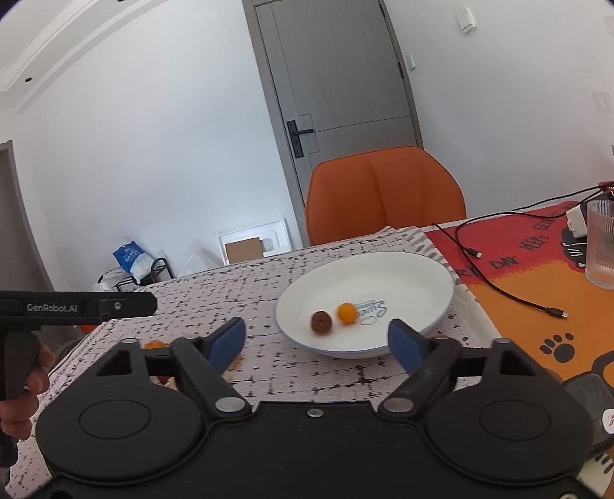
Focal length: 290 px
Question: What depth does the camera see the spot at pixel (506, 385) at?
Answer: The depth is 5.5 centimeters.

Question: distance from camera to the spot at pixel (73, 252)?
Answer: About 189.9 centimeters from the camera.

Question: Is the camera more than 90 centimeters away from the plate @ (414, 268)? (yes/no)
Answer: no

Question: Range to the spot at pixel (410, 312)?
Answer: Estimated at 31.0 centimeters.

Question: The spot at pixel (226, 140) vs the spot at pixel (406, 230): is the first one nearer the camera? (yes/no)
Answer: no

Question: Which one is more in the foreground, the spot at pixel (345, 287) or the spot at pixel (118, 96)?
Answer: The nearer one is the spot at pixel (345, 287).

